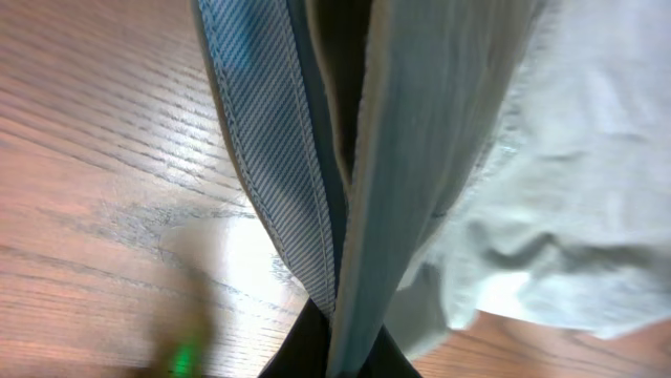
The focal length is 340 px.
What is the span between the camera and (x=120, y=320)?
0.231 meters

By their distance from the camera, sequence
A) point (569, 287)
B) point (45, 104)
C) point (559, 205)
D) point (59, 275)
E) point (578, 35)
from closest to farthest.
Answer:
point (45, 104) → point (578, 35) → point (59, 275) → point (559, 205) → point (569, 287)

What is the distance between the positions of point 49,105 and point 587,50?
283mm

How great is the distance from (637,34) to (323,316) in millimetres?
237

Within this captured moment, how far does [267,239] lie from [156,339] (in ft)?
0.390

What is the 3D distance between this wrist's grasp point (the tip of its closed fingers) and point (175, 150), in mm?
133

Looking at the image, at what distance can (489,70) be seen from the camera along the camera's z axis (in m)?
0.182

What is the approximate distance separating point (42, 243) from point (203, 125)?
0.120 m

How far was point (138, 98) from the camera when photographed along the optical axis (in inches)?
6.53

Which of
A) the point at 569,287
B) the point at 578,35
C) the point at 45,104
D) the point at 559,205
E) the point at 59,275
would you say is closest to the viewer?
the point at 45,104

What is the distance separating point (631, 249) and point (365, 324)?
1.030ft

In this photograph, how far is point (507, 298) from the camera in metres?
0.277

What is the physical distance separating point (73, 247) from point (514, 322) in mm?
347

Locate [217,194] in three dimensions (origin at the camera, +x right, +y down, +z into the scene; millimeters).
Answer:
(-70, 3, 198)

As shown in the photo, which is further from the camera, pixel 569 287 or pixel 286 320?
pixel 569 287

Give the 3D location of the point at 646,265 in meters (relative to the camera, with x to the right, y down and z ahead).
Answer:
(0.262, 0.064, 0.286)

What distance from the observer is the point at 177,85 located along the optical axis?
166 millimetres

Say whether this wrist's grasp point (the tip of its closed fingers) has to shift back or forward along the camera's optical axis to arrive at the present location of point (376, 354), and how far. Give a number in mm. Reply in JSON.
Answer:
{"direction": "back", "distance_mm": 35}

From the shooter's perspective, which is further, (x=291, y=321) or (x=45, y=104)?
(x=291, y=321)

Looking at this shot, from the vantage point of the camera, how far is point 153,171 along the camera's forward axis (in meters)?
0.185

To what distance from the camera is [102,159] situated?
0.177 meters

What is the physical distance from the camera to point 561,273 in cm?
27.2

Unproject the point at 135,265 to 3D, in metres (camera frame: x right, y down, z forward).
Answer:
(-0.127, 0.047, 0.212)

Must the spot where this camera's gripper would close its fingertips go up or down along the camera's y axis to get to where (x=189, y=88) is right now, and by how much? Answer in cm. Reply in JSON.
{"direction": "up", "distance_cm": 8.4}

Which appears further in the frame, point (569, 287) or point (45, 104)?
point (569, 287)

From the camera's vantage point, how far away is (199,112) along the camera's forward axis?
0.174 meters

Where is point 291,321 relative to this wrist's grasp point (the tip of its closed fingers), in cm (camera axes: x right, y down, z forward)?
(-3.5, 6.7, 16.4)
